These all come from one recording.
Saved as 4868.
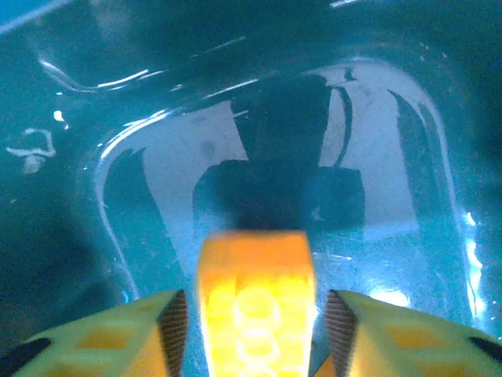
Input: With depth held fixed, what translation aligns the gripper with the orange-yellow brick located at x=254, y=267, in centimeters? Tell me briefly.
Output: I'd say 0.1 cm to the left and 1.5 cm up.
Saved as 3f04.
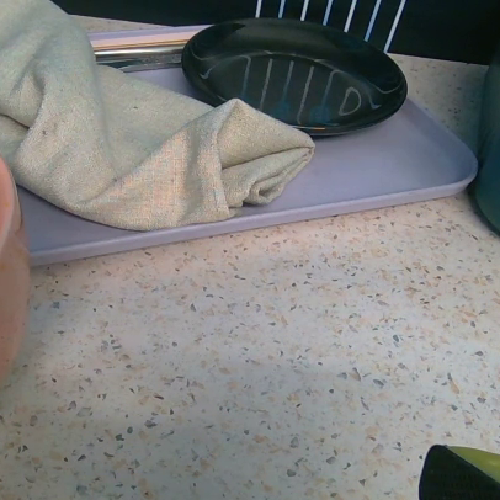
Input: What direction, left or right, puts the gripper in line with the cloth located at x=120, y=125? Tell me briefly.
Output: From what I can see, left.
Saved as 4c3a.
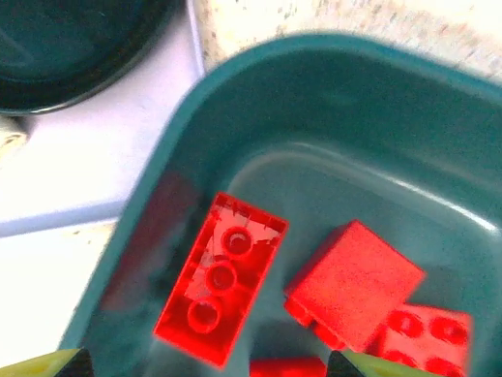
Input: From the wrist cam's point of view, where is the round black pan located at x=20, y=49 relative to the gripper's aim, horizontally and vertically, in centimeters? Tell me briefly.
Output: You'd go 9.5 cm to the left and 7.0 cm up.
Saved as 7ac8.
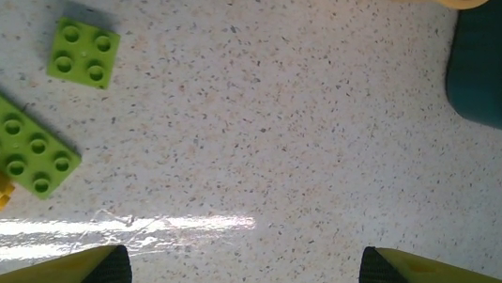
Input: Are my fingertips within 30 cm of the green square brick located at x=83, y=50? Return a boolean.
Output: True
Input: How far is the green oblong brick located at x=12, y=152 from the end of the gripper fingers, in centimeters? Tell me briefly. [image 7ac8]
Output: It measures 16.4 cm.
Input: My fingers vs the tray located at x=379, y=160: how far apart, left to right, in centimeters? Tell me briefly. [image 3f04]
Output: Estimate: 11.4 cm to the right.
